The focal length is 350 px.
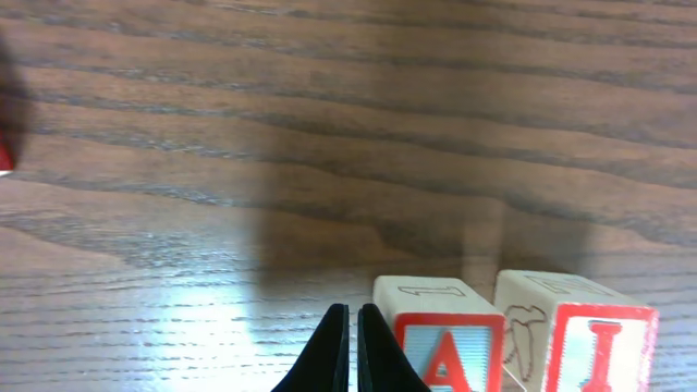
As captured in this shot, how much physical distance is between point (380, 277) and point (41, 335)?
107 millimetres

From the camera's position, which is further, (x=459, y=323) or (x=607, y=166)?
(x=607, y=166)

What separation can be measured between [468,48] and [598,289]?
0.09m

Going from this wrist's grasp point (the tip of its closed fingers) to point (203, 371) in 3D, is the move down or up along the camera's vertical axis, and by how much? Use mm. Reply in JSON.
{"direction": "down", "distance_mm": 24}

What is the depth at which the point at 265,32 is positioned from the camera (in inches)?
4.24

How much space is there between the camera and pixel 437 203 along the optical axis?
0.386 feet

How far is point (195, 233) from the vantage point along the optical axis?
0.11m

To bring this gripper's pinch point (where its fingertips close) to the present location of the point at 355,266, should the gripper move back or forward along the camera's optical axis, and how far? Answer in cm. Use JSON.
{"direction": "forward", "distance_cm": 2.1}

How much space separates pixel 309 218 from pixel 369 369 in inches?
2.35

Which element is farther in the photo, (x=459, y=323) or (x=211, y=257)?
(x=211, y=257)

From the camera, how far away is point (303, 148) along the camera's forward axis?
0.367 feet

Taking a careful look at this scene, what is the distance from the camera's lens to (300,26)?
0.11m

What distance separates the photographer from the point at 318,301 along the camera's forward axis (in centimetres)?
11.6

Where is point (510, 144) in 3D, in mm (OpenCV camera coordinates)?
(53, -17, 118)

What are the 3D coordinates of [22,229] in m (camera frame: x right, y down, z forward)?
(-0.099, 0.010, 0.105)

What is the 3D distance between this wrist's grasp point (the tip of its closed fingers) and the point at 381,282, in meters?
0.02

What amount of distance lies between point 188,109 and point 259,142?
0.02 m

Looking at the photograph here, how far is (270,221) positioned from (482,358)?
0.07m

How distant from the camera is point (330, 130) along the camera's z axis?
4.41 inches

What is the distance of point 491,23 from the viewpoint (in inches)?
4.50

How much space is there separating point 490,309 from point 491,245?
3.0 cm

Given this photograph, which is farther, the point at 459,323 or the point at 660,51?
the point at 660,51

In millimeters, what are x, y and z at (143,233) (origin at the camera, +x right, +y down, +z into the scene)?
(-65, 12, 109)

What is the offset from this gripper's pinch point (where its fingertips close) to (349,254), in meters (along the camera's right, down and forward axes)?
(0.000, -0.015, 0.021)

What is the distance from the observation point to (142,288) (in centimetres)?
11.0
